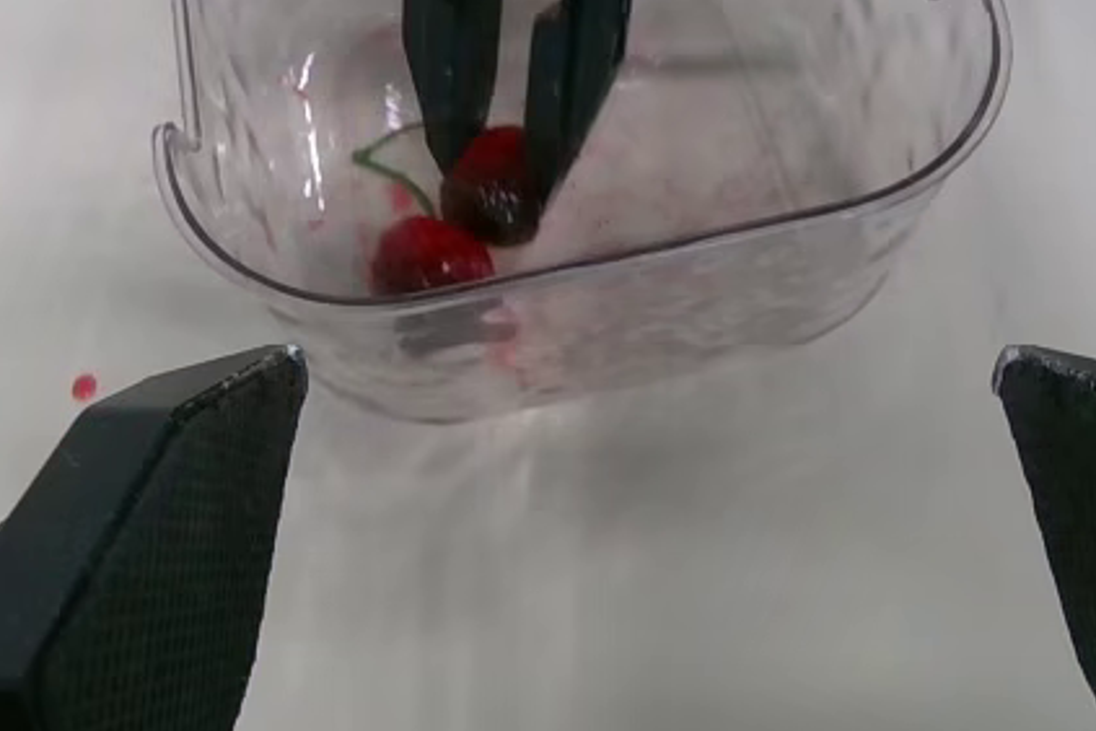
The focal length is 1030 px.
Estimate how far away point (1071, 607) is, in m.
0.090
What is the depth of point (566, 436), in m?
0.220
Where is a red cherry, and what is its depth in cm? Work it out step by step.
Pixel: (421, 252)
Edges: (373, 261), (480, 243)
Span in the image = sqrt((480 - 373)**2 + (261 - 243)**2) = 109 px
Real span ~ 2.6 cm
Distance from the camera = focal length * real span / span in the image = 1030 * 2.6 / 109 = 24.6 cm
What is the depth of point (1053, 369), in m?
0.092
